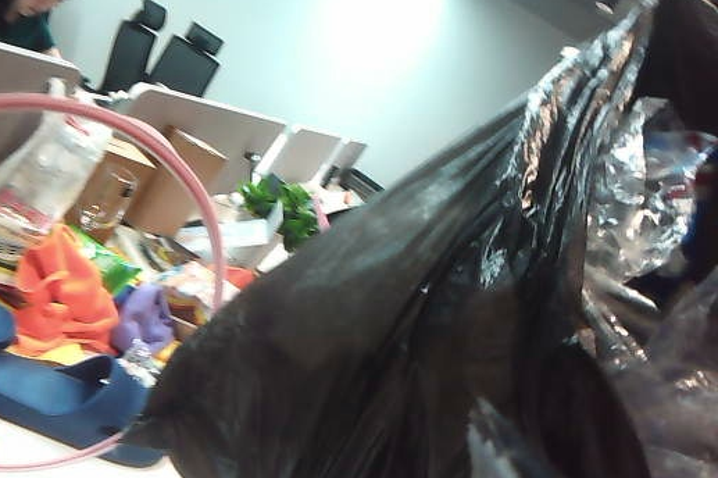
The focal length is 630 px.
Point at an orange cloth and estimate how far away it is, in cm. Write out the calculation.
Pixel: (71, 309)
Opposite edges: (64, 343), (72, 233)
Size in pixels = sqrt((72 - 64)**2 + (343 - 233)**2) = 110 px
Physical size ~ 16.1 cm
Depth = focal length * physical size / size in pixels = 630 * 16.1 / 110 = 92.2 cm
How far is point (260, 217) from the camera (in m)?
1.68
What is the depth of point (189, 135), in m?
1.56
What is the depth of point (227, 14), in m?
5.18
